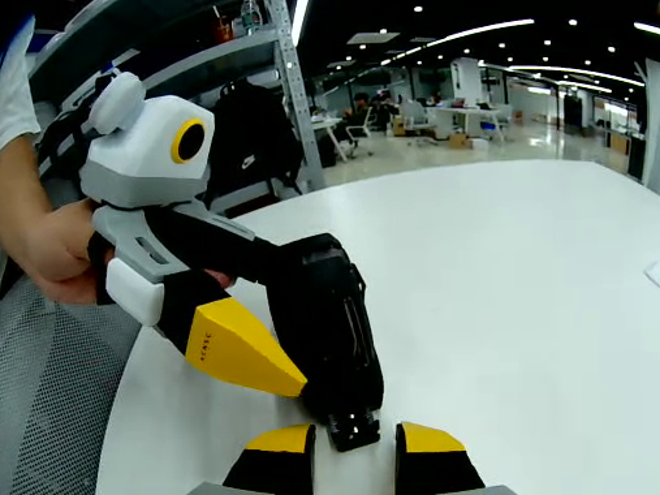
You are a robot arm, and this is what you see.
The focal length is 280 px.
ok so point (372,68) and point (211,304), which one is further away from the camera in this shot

point (372,68)

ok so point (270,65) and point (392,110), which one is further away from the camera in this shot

point (392,110)

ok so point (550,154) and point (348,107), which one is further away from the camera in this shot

point (348,107)

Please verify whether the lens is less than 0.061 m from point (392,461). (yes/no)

no

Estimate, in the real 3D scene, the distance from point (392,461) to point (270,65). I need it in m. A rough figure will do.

approx. 1.6 m

